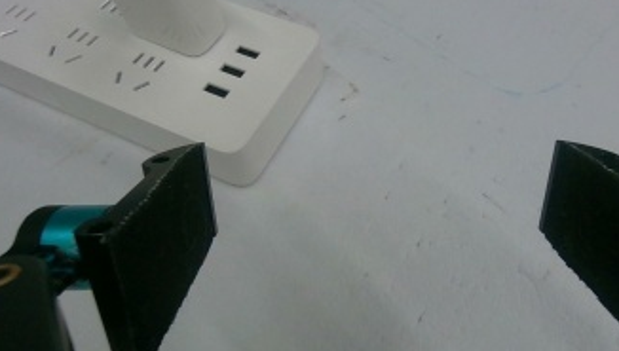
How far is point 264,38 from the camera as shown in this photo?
21.5cm

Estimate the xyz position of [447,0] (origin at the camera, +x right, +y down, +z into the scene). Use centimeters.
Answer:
(9.2, -11.6, 27.0)

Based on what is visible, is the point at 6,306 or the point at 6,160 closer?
the point at 6,306

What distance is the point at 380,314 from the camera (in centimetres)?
17.0

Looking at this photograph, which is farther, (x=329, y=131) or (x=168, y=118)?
(x=329, y=131)

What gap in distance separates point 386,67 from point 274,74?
0.248 ft

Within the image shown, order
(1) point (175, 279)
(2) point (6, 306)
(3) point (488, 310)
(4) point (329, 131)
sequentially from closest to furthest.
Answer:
(2) point (6, 306)
(1) point (175, 279)
(3) point (488, 310)
(4) point (329, 131)

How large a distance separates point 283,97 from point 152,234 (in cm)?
12.9

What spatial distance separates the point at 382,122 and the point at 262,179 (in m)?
0.071

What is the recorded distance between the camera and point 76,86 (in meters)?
0.206

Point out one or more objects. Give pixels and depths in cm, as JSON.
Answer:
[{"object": "white boxy charger plug", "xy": [168, 4], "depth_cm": 19.1}, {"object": "white rectangular plastic power strip", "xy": [181, 74], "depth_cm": 20.6}]

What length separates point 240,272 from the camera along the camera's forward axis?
0.183 meters

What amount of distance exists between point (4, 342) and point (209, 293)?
0.129 metres

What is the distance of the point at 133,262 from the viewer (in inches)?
2.89

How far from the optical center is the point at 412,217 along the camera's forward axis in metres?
0.191

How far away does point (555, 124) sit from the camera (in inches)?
8.42

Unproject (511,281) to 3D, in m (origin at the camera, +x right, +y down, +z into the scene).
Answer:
(0.089, 0.047, 0.172)

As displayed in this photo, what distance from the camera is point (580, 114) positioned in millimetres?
216
